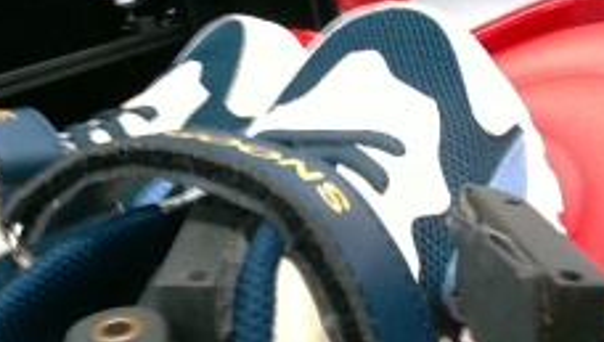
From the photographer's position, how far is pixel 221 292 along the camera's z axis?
0.238 feet

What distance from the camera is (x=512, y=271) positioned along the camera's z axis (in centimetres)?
7.6

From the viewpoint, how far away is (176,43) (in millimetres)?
1357

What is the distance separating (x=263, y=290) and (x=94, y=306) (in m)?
0.03

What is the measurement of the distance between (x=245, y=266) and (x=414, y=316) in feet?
0.08

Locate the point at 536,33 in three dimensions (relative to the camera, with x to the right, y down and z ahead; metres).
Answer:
(0.087, -0.051, 0.215)

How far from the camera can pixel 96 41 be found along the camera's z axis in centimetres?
125.7

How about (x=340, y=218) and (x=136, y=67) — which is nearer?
(x=340, y=218)

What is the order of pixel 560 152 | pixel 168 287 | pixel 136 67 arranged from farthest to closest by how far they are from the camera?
pixel 136 67
pixel 560 152
pixel 168 287

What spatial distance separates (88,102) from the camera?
48.65 inches

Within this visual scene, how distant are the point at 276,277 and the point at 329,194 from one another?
0.53 inches

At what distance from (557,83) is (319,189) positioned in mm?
151

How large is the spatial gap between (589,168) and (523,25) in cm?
7.0

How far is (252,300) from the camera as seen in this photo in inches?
2.95

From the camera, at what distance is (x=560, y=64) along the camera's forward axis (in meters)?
0.20

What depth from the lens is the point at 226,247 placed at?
0.08 m

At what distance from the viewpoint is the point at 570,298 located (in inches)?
2.71

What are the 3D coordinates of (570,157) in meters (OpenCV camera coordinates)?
(0.084, -0.004, 0.179)

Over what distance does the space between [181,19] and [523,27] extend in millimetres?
1252

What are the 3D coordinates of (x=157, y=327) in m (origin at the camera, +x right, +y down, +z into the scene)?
(-0.017, 0.018, 0.067)

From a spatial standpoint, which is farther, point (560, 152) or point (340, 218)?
point (560, 152)

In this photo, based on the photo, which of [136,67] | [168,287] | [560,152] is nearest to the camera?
[168,287]
